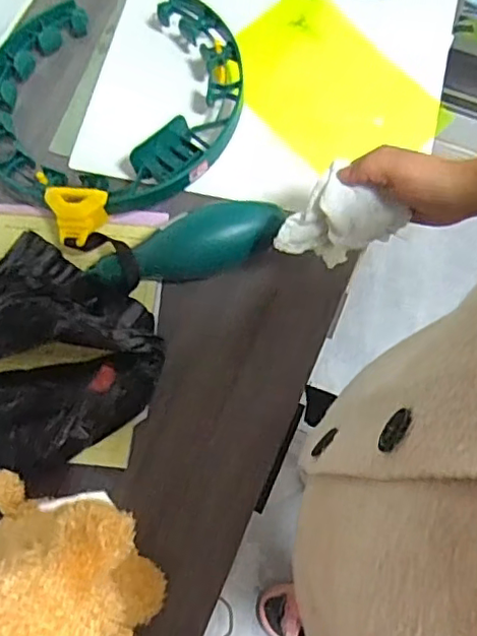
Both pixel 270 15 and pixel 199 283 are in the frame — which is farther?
pixel 270 15

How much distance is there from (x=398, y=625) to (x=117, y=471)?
431mm

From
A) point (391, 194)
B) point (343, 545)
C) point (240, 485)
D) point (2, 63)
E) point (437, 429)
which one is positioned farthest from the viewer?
point (2, 63)

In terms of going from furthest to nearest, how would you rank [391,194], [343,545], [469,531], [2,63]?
[2,63] → [391,194] → [343,545] → [469,531]

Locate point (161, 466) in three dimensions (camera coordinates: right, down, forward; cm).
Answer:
(-7.7, 15.1, 60.6)

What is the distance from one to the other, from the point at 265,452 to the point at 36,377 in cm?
24.9

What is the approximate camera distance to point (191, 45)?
2.539ft

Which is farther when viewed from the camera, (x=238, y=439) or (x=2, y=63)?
(x=2, y=63)

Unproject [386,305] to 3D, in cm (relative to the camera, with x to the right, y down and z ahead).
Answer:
(35.9, -2.8, 146.6)

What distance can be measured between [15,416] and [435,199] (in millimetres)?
432

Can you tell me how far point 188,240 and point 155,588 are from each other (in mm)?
329

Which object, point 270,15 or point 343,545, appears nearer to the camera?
point 343,545

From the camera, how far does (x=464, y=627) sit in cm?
18.7

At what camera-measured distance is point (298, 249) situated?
56.6 centimetres

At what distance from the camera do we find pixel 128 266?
63.5 centimetres

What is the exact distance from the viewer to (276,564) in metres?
1.310

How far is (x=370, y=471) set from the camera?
0.857ft

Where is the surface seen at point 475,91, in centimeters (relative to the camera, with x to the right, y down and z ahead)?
(34.6, -32.7, 90.0)

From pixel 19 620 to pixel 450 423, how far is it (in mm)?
288

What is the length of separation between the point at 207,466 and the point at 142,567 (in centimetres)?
13.5

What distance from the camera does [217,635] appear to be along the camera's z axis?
48.32 inches

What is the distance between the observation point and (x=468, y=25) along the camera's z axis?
936 mm

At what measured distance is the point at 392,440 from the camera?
0.248 metres
